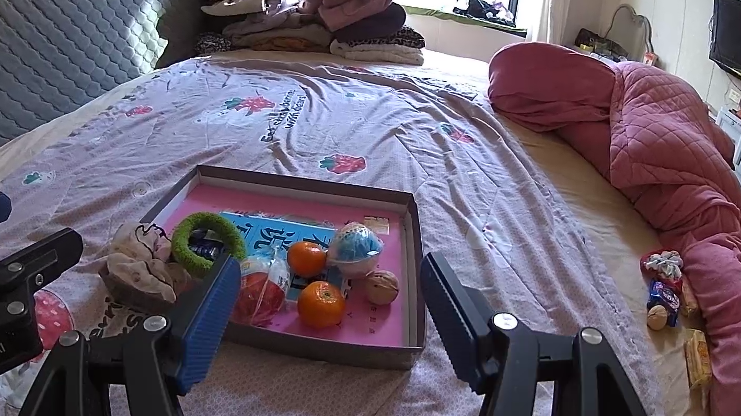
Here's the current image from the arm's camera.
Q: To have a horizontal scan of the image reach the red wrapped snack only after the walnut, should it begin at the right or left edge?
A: right
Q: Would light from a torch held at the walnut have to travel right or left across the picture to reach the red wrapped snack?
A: left
